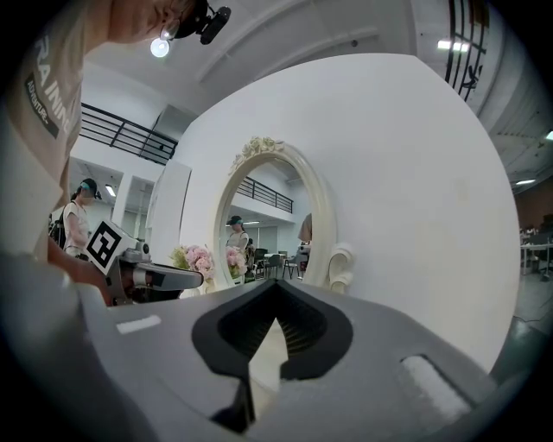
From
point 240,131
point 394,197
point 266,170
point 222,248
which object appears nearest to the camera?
point 394,197

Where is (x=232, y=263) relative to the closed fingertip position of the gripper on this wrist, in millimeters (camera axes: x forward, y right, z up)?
(478, -205, -169)

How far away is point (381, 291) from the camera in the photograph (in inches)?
8.98

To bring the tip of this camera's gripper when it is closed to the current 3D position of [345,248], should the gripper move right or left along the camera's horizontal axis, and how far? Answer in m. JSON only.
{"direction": "right", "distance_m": 0.155}

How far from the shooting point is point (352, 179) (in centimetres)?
31.3

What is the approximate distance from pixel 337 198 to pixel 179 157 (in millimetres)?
2595

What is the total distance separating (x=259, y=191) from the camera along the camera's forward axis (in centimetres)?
52.6

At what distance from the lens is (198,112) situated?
9.240 ft

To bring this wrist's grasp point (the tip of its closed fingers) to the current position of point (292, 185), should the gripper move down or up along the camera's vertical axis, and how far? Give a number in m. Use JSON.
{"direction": "up", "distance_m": 0.156}

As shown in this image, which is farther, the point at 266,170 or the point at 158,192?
the point at 158,192

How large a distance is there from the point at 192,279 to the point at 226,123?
3.738ft

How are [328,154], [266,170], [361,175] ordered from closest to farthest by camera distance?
1. [361,175]
2. [328,154]
3. [266,170]

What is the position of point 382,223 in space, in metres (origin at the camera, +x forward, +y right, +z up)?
(0.258, 0.249, -0.014)

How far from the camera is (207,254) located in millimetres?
511

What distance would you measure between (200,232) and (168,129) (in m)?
3.81

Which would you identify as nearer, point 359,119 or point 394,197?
point 394,197

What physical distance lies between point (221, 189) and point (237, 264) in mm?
365

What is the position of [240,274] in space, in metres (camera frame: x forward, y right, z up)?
(0.573, -0.168, -0.268)

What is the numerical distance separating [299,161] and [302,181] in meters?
0.07

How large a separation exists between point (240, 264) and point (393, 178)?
65.1 centimetres

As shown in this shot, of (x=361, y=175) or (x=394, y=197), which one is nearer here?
(x=394, y=197)

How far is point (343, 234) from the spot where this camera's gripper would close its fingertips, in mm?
264

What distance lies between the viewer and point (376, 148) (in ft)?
0.94

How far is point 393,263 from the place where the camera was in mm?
227

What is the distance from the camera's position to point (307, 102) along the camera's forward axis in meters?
0.45

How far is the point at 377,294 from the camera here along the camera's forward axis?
9.12 inches

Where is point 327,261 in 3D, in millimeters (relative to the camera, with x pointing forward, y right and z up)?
(267, 113, -96)
